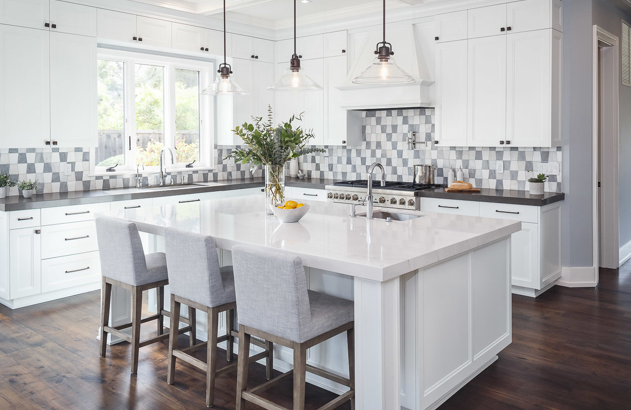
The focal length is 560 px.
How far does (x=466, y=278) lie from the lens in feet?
9.72

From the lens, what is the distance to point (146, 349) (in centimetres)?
379

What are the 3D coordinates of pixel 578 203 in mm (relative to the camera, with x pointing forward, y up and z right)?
(5146, 15, 2419)

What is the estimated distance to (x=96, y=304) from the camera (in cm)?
478

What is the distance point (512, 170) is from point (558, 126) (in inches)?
23.4

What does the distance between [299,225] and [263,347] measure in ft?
2.47

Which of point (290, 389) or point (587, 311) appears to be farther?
point (587, 311)

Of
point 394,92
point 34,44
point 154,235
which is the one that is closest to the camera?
point 154,235

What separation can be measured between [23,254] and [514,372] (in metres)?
3.86

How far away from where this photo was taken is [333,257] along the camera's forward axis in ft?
8.06

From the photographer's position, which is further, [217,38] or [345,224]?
[217,38]

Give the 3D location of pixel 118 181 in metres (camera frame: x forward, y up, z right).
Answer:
(5.81, 0.24, -2.01)

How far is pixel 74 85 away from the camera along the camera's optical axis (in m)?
5.15

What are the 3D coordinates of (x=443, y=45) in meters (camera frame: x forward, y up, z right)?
(5.52, 1.56, 1.25)

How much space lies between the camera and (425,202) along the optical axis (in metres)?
5.36

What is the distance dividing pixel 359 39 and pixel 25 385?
4644 millimetres

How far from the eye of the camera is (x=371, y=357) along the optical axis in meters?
2.37

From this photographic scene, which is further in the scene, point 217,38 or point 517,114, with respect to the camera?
point 217,38

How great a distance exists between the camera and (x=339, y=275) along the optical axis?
3.00 metres

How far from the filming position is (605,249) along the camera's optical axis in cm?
588

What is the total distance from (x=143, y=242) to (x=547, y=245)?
344 cm

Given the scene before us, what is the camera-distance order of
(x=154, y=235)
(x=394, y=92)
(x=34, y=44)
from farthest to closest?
(x=394, y=92) > (x=34, y=44) > (x=154, y=235)

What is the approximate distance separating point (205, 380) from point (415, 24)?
4.10 m
